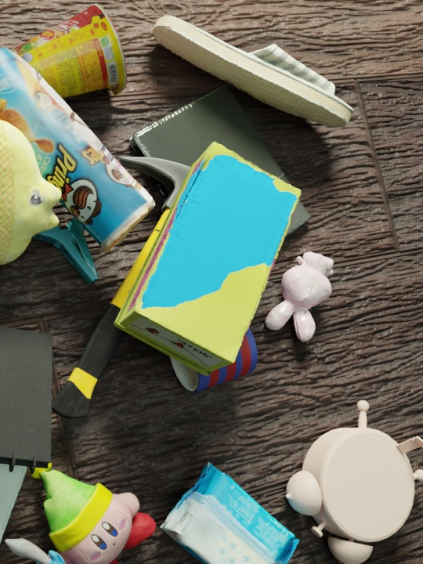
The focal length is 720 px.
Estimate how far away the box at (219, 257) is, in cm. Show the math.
Opposite edges: (260, 167), (167, 354)
Physical size ~ 22.3 cm
Size in the image = sqrt((260 - 167)**2 + (354 - 167)**2) = 209 px
Distance = focal length * physical size / size in the image = 720 * 22.3 / 209 = 76.8 cm
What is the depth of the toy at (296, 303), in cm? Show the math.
Opposite edges: (330, 258), (297, 338)
Physical size ~ 10.8 cm
Size in the image = sqrt((330 - 297)**2 + (338 - 258)**2) = 87 px
Distance = focal length * physical size / size in the image = 720 * 10.8 / 87 = 89.4 cm
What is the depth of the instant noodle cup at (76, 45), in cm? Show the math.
Opposite edges: (29, 64), (110, 20)
Physical size ~ 10.5 cm
Size in the image = sqrt((110 - 29)**2 + (64 - 20)**2) = 92 px
Distance = focal length * physical size / size in the image = 720 * 10.5 / 92 = 82.2 cm
